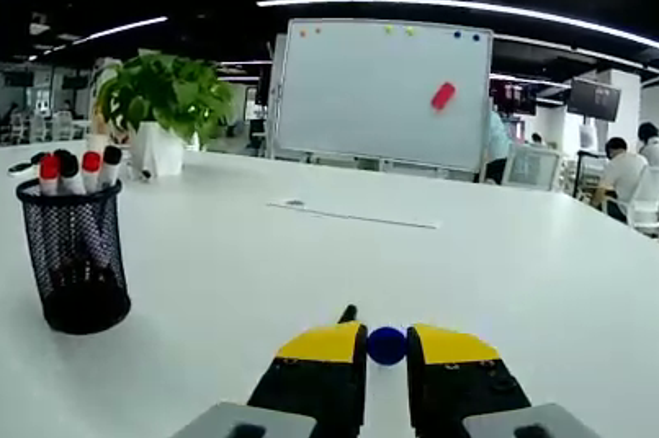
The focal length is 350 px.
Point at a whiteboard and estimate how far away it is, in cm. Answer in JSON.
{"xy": [360, 77], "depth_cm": 141.5}
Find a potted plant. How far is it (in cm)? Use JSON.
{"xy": [169, 98], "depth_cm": 63.9}
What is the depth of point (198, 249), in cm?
34.9
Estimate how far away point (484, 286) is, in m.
0.329
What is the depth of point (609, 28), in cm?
353.9
